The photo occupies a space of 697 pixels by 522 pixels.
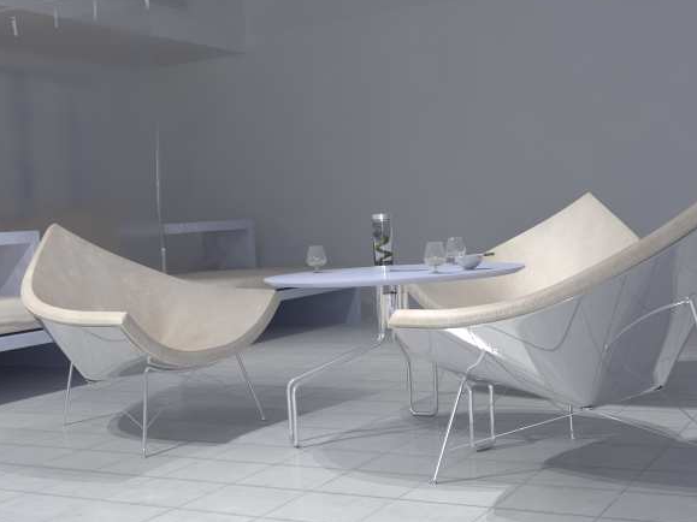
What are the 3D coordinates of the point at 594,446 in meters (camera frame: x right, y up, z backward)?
(0.72, -0.55, -3.18)

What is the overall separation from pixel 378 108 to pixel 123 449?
4639 millimetres

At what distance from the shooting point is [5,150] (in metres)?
5.87

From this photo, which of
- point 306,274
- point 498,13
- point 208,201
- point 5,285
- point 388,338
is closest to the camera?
point 306,274

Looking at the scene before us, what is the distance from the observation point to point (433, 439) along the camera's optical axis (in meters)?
3.37

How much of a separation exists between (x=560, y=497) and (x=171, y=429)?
1.59 m

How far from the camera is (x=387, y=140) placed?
764 cm

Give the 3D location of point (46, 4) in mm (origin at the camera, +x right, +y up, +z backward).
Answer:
(-1756, 1494, -6169)

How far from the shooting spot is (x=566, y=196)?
7.09 metres

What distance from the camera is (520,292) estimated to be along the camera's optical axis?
4.42 meters

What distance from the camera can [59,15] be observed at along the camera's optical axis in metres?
6.27

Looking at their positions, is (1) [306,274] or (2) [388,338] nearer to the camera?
(1) [306,274]

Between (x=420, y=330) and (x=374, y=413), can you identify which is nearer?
(x=420, y=330)

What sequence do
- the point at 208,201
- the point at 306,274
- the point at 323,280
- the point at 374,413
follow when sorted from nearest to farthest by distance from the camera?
the point at 323,280 → the point at 306,274 → the point at 374,413 → the point at 208,201

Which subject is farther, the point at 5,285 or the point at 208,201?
the point at 208,201

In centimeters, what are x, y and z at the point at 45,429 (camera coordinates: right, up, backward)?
(-112, -62, -385)

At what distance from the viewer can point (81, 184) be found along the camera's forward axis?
18.5 ft

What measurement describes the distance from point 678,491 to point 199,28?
569 centimetres

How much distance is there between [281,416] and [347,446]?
0.62 meters

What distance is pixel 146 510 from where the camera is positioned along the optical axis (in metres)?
2.66

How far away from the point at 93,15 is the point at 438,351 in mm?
3546

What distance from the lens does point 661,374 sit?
9.24ft

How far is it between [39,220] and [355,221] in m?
2.65
